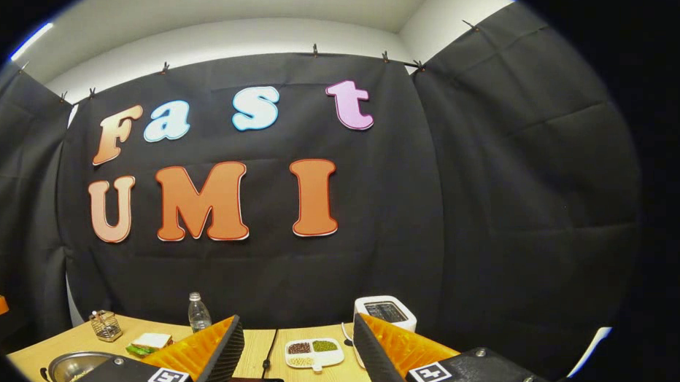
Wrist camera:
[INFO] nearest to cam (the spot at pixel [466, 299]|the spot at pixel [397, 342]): the spot at pixel [397, 342]
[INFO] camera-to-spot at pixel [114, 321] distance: 36.5cm
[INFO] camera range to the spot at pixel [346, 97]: 95.8cm
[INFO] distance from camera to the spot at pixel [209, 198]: 73.7cm
